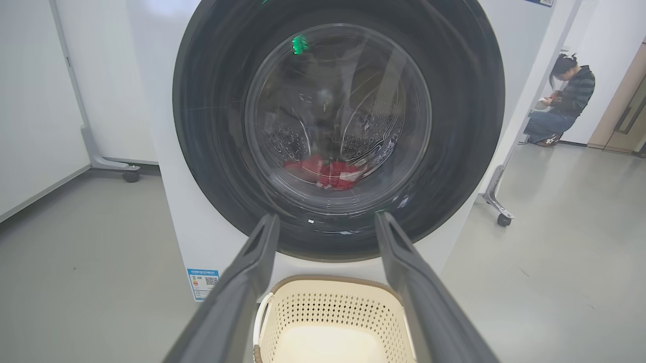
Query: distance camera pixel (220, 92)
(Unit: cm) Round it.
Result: About 34cm
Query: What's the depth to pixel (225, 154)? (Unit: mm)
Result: About 383mm
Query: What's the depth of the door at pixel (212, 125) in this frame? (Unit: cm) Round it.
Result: About 36cm
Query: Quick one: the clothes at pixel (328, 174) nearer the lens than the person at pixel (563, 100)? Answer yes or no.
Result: Yes
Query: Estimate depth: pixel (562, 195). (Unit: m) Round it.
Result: About 1.53m
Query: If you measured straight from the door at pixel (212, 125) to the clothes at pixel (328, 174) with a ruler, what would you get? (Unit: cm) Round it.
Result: About 24cm
